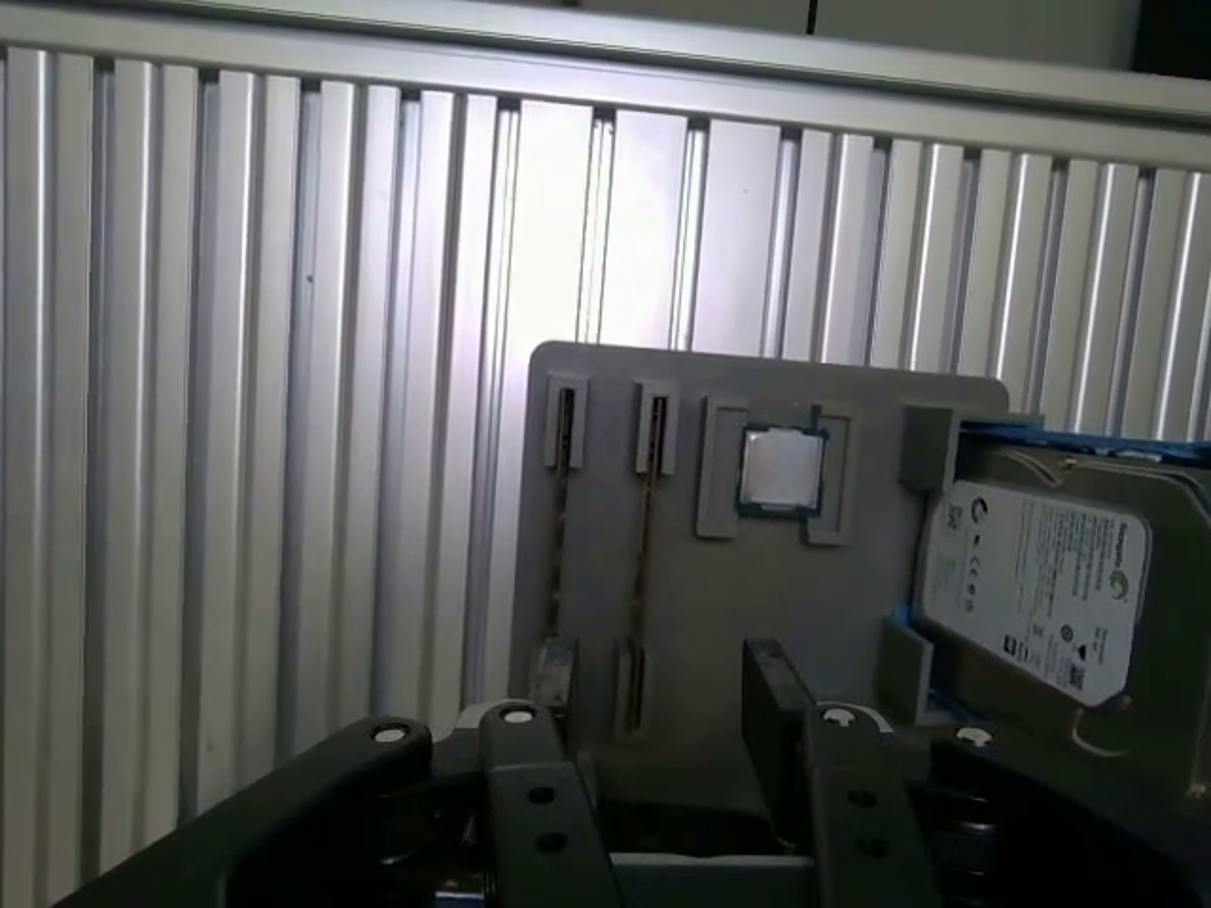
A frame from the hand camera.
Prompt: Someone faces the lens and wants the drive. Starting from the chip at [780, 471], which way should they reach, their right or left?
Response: left

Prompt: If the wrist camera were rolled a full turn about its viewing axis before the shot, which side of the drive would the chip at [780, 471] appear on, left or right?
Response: left

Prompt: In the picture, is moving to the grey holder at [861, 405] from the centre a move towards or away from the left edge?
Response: away from

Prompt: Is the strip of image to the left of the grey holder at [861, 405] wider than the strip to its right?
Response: yes

